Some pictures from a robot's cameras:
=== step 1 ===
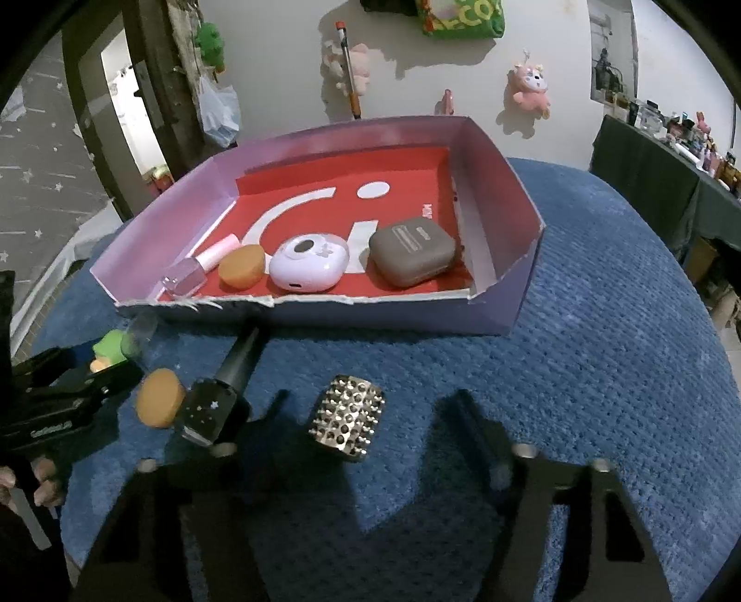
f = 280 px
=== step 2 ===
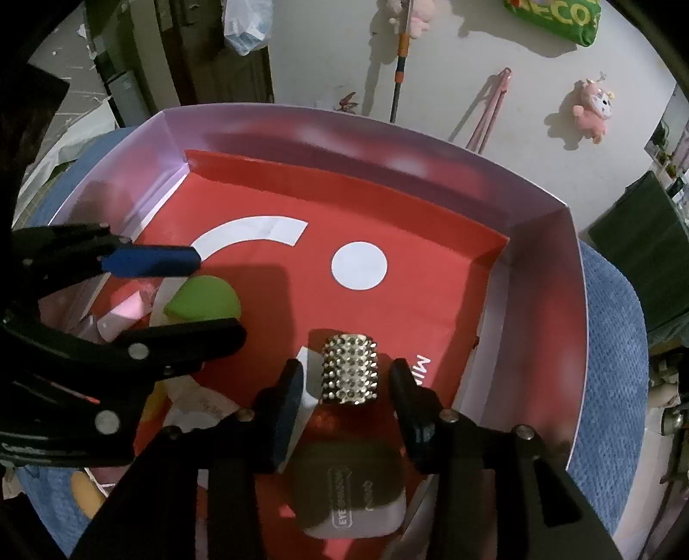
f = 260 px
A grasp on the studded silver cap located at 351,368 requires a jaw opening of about 0.024 meters.
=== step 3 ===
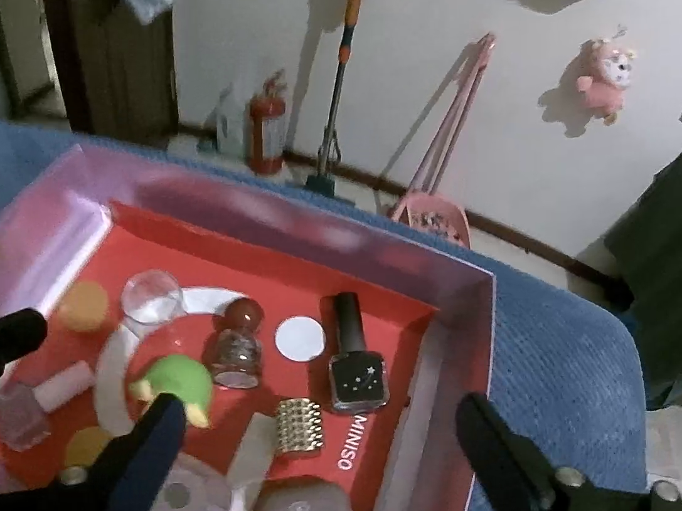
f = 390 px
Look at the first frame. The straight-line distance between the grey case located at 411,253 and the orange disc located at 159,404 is 0.172 meters.
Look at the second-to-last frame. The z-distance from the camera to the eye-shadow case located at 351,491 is 0.087 meters.
